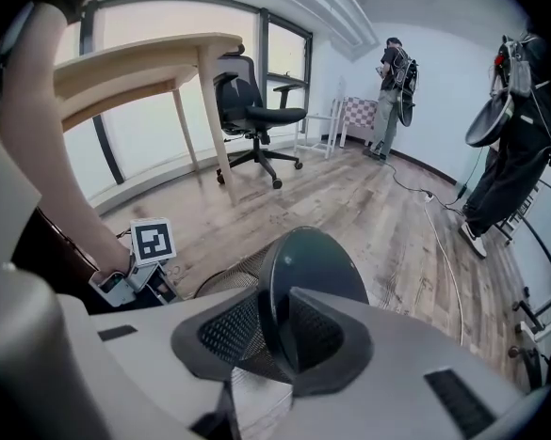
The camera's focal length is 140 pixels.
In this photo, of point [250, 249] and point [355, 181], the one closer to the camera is point [250, 249].
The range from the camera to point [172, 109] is 94 centimetres.
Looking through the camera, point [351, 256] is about 51 centimetres away.
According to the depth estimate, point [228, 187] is 69 centimetres from the camera.
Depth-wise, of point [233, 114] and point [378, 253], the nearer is point [378, 253].
